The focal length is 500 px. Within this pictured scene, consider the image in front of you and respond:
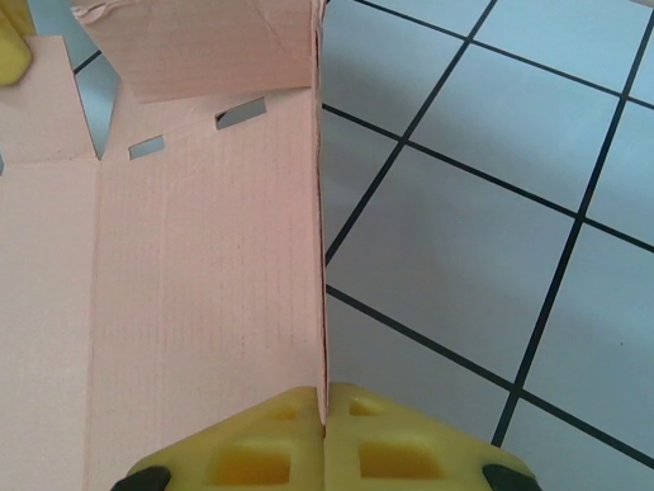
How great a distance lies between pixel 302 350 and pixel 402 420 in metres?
0.040

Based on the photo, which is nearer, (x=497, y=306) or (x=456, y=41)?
(x=497, y=306)

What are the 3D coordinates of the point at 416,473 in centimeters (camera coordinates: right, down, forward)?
(1.3, 3.3, 7.3)

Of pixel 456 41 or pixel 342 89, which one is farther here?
pixel 456 41

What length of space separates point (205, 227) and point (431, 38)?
0.828 ft

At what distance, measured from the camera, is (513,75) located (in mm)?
309

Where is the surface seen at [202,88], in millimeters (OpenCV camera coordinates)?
(-32, -40, 125)

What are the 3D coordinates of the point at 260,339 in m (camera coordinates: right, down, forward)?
(-0.016, 0.022, 0.119)

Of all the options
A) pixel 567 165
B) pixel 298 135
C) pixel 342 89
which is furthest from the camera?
pixel 342 89

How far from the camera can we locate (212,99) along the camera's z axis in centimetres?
14.0

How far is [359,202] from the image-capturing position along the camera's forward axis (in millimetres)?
259

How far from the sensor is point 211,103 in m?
0.140

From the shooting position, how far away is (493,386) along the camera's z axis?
215 mm

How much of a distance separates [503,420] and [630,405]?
0.179ft

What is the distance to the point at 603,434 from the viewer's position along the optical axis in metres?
0.207

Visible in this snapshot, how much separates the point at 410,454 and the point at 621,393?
18.5 centimetres

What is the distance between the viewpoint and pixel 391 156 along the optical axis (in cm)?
27.5

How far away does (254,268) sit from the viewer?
0.123m

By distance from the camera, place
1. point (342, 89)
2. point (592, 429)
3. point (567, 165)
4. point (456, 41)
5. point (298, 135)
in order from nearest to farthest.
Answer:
point (298, 135) → point (592, 429) → point (567, 165) → point (342, 89) → point (456, 41)

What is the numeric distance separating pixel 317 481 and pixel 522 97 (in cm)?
29.1

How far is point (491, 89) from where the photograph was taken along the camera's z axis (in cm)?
30.2

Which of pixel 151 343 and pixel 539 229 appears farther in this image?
pixel 539 229

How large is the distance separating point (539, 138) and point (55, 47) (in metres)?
0.244
